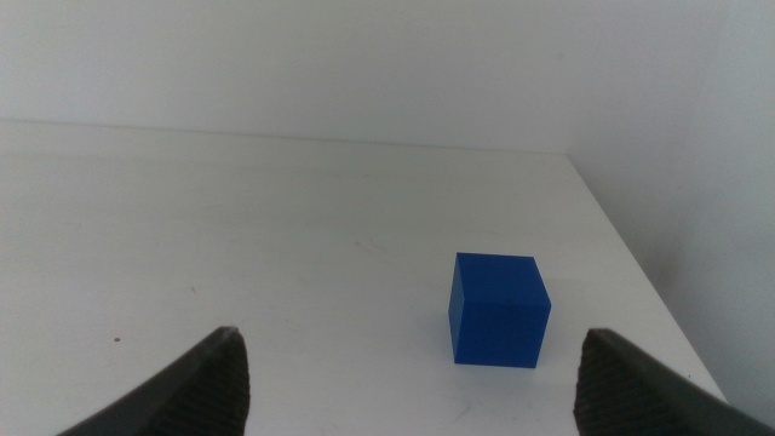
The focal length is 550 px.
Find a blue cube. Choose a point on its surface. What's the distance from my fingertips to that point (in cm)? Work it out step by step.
Where the fingertips would meet: at (418, 363), depth ~ 11.9 cm
Blue cube: at (497, 308), depth ~ 31.7 cm
Ahead = object depth - fingertip depth = 31.7 - 11.9 = 19.8 cm
Right of the fingertips ~ 5.7 cm
Down from the fingertips ~ 2.1 cm
Straight-line distance = sqrt(ahead**2 + right**2 + down**2) = sqrt(19.8**2 + 5.7**2 + 2.1**2) = 20.7 cm
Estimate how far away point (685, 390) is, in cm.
9.0
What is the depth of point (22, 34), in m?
0.604
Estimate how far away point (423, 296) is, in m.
0.404
